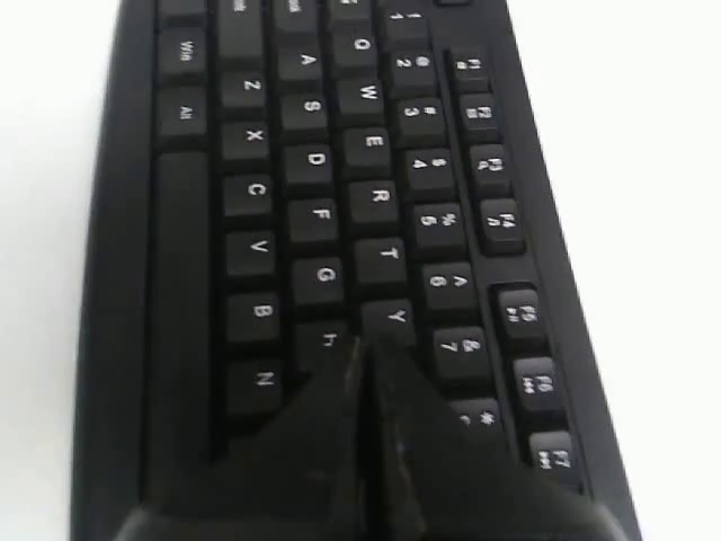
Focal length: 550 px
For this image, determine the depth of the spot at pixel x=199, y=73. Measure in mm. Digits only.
184
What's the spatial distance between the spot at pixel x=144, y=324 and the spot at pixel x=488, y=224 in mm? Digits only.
103
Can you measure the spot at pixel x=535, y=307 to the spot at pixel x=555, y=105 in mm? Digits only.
85
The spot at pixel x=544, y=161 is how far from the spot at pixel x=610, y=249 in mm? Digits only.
37
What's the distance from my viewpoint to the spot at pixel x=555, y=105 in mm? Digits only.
203
